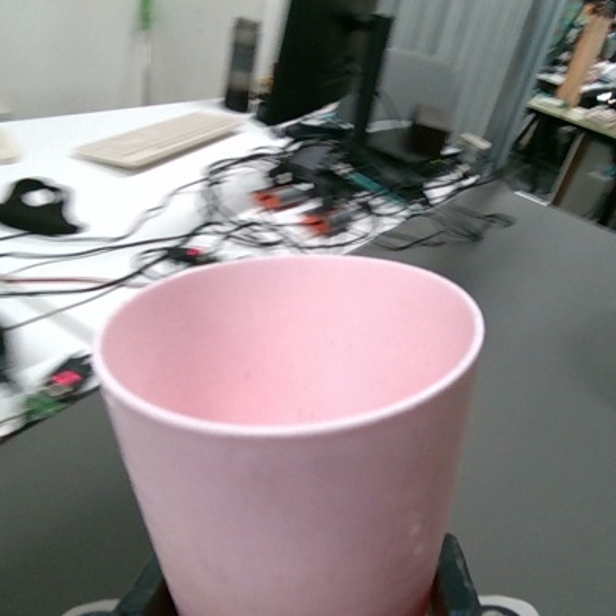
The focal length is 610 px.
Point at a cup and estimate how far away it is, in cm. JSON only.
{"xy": [286, 393], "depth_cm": 14.6}
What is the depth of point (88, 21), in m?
2.26
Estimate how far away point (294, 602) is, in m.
0.10
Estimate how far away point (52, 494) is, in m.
0.50
